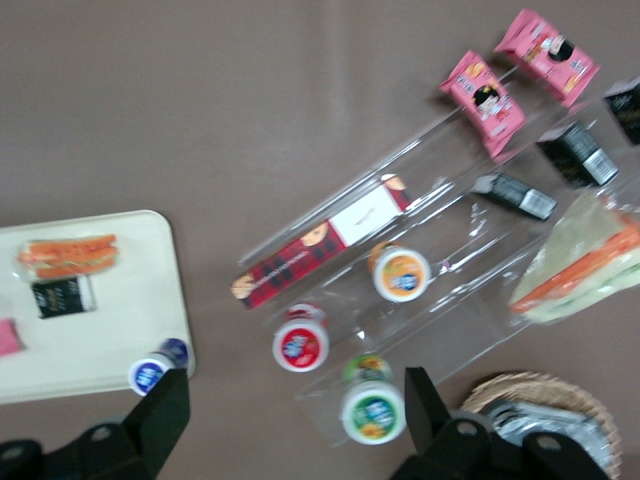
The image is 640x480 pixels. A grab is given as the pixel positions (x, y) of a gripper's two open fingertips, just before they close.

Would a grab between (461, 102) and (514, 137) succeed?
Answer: No

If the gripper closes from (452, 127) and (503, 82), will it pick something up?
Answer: Yes

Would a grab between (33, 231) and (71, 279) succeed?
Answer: Yes

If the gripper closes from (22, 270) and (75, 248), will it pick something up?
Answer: Yes

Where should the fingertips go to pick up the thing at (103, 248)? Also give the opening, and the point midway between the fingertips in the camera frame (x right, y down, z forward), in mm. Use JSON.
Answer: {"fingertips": [[41, 226], [62, 288]], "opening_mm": 85, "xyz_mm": [-354, 22, 497]}

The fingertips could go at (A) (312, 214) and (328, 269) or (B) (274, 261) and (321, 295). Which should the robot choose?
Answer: A

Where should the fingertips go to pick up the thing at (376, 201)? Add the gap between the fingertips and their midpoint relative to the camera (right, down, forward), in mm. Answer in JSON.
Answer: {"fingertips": [[306, 220], [335, 262]], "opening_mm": 65, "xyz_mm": [-4, 1, 482]}

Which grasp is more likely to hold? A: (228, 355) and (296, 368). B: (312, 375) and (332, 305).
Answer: B

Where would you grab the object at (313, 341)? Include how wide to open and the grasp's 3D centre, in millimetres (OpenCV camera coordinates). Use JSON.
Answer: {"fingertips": [[268, 331], [337, 344]], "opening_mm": 78, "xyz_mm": [-24, 109, 432]}

